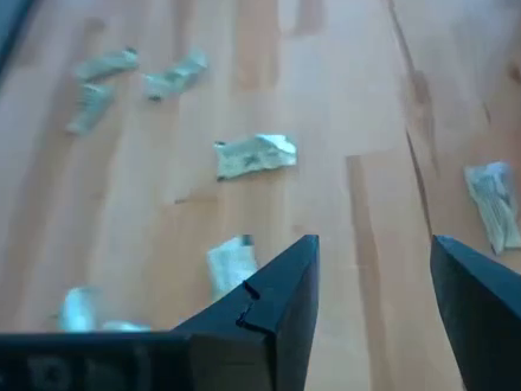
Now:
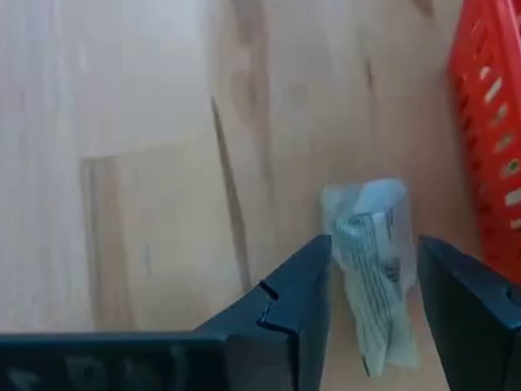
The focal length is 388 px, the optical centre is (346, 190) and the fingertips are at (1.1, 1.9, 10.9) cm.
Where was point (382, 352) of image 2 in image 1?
[501, 240]
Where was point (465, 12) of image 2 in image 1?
out of view
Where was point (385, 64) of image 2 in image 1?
[497, 111]
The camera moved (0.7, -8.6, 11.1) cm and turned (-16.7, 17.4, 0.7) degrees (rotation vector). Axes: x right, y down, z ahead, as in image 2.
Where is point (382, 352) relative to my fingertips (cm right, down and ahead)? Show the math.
Match in image 1: (501, 240)
Lens distortion: small
With the camera's turn undone = (501, 240) rotated by (16.7, -17.4, -0.7) degrees = (375, 125)
Shift in y = 125 − 352 = -227 px
Pixels from centre = 125 − 190 = -65 px
Depth = (focal length × move down − pixels from centre × move ahead) ÷ shift = (388 × (-8.6) − (-65) × 11.1) ÷ (-227) = (-3336.8 − (-721.5)) ÷ (-227) = -2615.3 ÷ (-227) = 11.5 cm
Right of the camera = (x − centre x) × depth ÷ focal length = (382 − 346) × 11.5 ÷ 388 = 1.1 cm
Down from the camera = (y − centre y) × depth ÷ focal length = (352 − 190) × 11.5 ÷ 388 = 4.8 cm
From the fingertips = (right, down, depth) − fingertips = (1.1, 4.8, 11.5) − (1.1, 1.9, 10.9) = (0.0, 2.9, 0.6) cm
Between the fingers? no
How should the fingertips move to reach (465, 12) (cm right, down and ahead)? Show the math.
Match in image 1: out of view, so can't triangulate
Depth ≈ 10.8 cm
Right of the camera = (x − centre x) × depth ÷ focal length = (465 − 346) × 10.8 ÷ 388 = 3.3 cm
Down from the camera = (y − centre y) × depth ÷ focal length = (12 − 190) × 10.8 ÷ 388 = -5.0 cm
From the fingertips = (right, down, depth) − fingertips = (3.3, -5.0, 10.8) − (1.1, 1.9, 10.9) = (2.2, -6.9, -0.1) cm
Between the fingers? no
